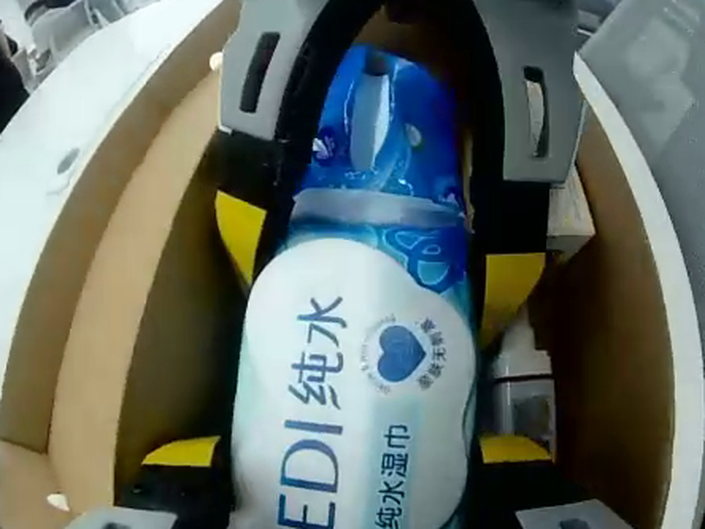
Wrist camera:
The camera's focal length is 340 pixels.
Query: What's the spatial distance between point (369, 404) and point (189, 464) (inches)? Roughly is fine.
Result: 2
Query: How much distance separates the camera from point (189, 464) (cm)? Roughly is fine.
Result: 7
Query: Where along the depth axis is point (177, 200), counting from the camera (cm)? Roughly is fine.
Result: 10
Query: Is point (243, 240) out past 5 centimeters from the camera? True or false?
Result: true
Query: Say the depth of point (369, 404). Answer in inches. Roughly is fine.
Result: 4
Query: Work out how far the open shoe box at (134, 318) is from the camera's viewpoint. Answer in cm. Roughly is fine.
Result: 8
